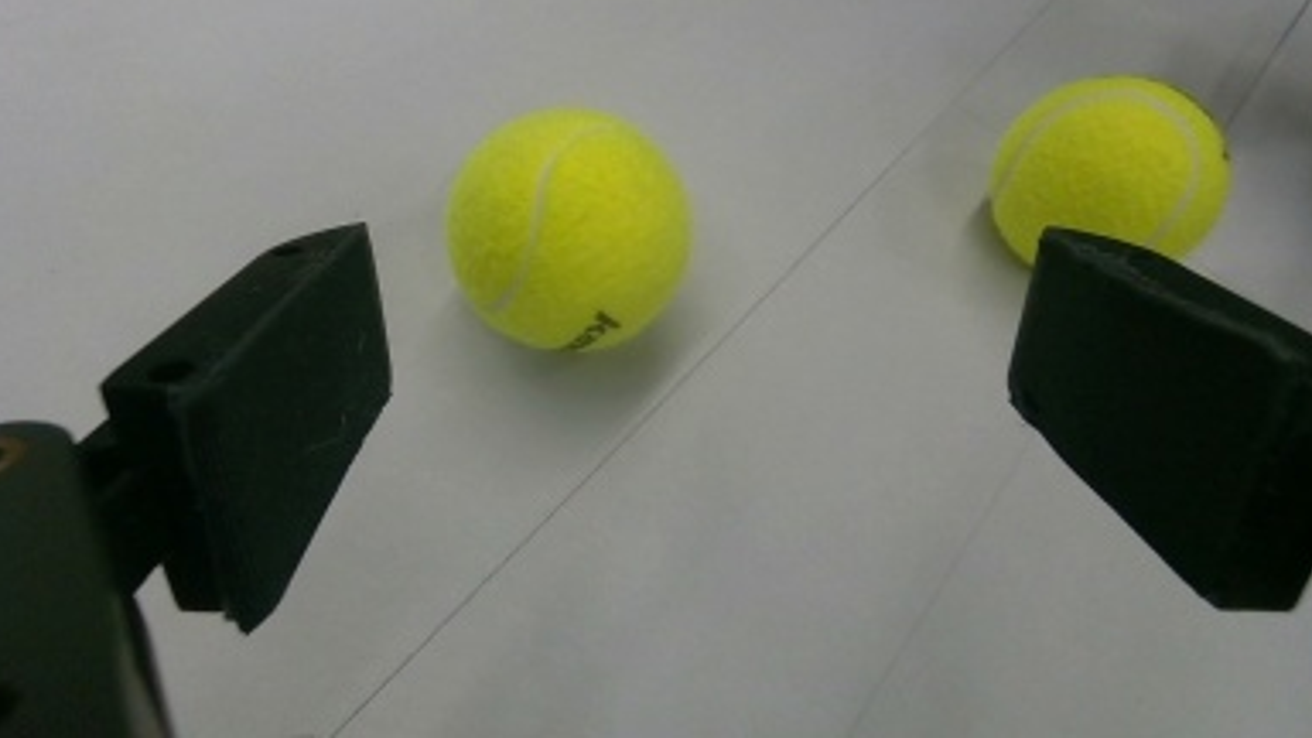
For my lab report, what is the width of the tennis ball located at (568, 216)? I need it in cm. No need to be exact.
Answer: about 6 cm
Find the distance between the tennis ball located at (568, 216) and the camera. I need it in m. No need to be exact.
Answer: about 0.18 m
